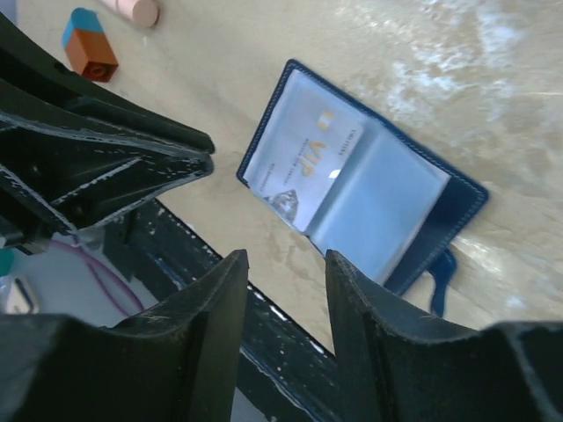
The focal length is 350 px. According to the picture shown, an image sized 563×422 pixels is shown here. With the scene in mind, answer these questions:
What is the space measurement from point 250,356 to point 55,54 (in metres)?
0.434

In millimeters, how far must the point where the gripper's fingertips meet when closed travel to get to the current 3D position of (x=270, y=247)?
143

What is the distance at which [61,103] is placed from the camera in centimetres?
16.6

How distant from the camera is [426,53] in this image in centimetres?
19.2

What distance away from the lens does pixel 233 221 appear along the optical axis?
0.310 m

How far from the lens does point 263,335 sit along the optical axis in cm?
31.5

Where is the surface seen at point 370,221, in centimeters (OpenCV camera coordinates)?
(5.0, 0.3, 21.2)

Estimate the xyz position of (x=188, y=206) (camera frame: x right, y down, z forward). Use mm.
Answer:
(-98, -10, 341)

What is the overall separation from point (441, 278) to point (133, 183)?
0.188 meters

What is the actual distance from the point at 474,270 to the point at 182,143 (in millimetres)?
184

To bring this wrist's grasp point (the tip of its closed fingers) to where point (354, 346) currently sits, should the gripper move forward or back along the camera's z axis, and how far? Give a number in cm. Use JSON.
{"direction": "back", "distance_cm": 6.9}

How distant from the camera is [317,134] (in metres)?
0.228

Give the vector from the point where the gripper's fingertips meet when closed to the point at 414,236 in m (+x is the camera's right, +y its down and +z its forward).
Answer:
(0.073, -0.006, 0.047)

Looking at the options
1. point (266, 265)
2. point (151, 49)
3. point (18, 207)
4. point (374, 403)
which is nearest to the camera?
point (374, 403)

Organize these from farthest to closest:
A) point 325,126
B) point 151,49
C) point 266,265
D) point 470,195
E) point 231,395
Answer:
point 151,49 > point 266,265 > point 325,126 > point 470,195 > point 231,395

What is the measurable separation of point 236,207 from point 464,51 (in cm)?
20.2

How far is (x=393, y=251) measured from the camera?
207 millimetres

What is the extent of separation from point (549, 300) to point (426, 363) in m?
0.185

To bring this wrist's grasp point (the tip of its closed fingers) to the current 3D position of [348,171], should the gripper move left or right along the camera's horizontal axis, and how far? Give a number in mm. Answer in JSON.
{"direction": "right", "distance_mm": 39}

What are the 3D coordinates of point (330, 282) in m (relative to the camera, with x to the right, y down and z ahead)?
(0.015, 0.023, 0.122)

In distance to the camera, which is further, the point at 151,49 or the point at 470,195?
the point at 151,49

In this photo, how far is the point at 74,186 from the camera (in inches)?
6.75

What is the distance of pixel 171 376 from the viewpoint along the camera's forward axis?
0.179ft

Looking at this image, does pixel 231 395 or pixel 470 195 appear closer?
pixel 231 395

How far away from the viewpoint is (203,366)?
0.072m

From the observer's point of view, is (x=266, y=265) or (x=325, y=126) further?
(x=266, y=265)
